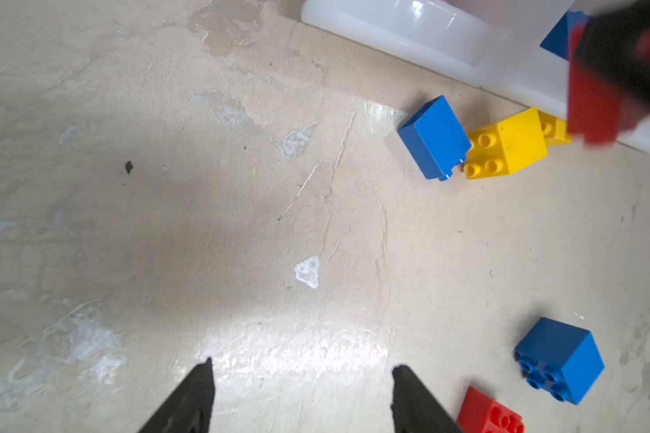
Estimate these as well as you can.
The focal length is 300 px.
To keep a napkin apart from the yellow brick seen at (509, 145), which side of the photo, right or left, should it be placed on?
left
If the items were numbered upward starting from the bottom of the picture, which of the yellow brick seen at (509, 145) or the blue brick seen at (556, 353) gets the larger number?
the yellow brick
